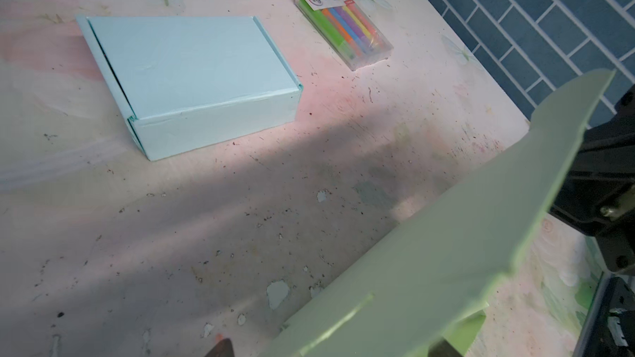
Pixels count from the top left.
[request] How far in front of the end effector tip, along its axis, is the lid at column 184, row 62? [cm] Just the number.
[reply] 17.8
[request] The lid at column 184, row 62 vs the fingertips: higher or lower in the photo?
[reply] higher
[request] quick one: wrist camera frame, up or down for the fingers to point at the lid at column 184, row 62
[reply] up
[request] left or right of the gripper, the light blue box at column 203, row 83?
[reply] left
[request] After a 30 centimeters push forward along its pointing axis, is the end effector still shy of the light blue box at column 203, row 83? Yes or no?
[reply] no
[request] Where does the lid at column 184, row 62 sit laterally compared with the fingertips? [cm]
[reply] left: 12.3
